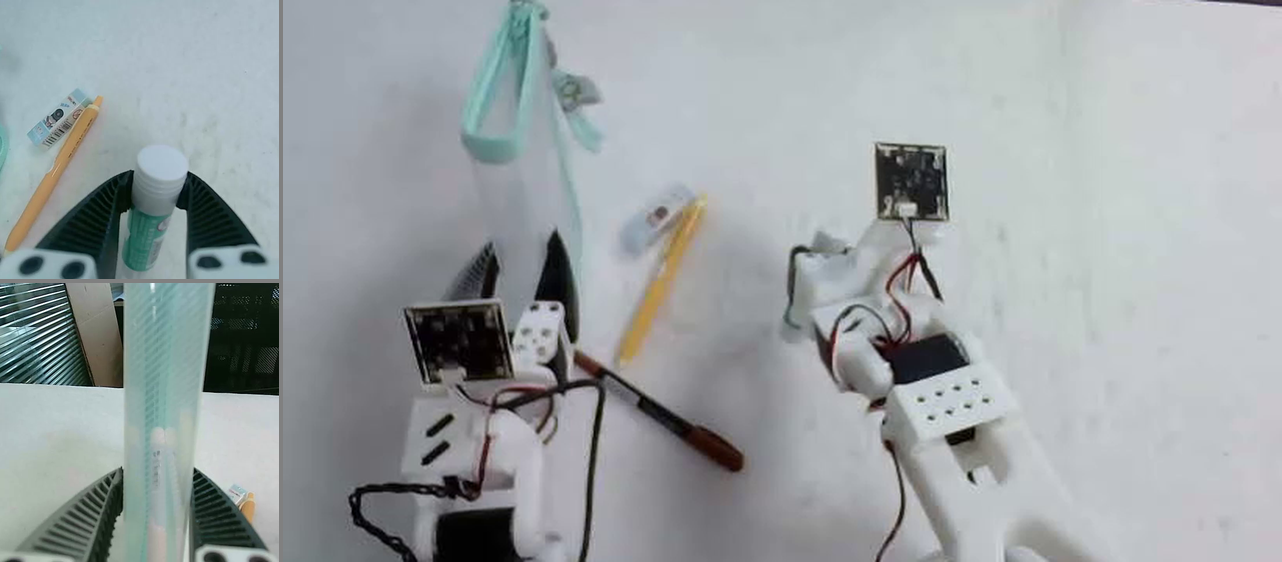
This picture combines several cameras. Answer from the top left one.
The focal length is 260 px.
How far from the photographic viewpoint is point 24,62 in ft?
0.983

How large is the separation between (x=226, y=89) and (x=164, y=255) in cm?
14.5

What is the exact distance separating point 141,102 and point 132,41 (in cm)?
7.2

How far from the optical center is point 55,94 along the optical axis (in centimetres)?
27.5

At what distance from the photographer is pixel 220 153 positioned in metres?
0.207

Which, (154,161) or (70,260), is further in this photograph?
(154,161)

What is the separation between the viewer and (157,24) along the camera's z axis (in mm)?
270

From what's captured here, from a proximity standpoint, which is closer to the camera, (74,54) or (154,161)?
(154,161)

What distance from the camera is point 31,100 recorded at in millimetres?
281

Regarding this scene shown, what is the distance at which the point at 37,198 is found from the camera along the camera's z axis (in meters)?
0.228

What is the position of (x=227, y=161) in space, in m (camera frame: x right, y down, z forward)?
(0.070, 0.017, 0.203)

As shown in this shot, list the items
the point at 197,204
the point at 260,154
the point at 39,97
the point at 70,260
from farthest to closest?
the point at 39,97
the point at 260,154
the point at 197,204
the point at 70,260

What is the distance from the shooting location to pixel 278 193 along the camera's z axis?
185 millimetres

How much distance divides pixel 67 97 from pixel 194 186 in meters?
0.175

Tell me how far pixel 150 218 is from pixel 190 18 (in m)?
0.216

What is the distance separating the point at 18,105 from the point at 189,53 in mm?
182

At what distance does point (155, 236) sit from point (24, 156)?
0.175 m

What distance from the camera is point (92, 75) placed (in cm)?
27.0

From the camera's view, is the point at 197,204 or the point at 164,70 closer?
the point at 197,204

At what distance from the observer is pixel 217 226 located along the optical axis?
3.61 inches

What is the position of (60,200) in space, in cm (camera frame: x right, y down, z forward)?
(-6.7, 5.3, 23.2)

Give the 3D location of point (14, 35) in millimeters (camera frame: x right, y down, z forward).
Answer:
(-145, -121, 318)

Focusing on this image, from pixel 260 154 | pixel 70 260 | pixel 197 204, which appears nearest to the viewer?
pixel 70 260
